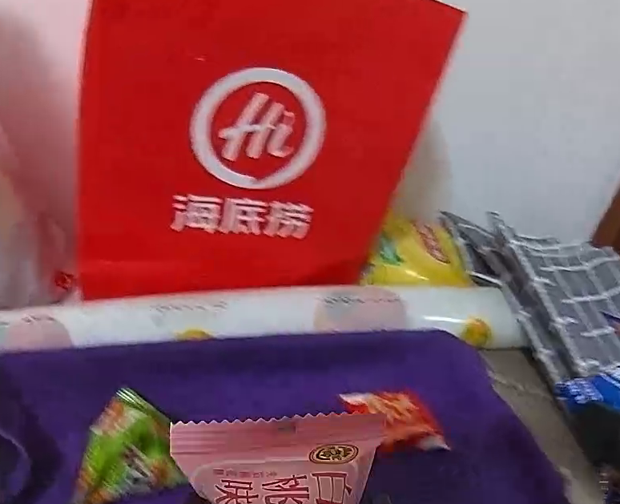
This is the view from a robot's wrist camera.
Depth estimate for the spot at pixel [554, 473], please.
roughly 265 mm
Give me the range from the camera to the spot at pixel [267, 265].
roughly 366 mm
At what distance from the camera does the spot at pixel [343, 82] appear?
roughly 308 mm
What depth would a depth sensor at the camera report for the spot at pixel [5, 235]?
roughly 280 mm
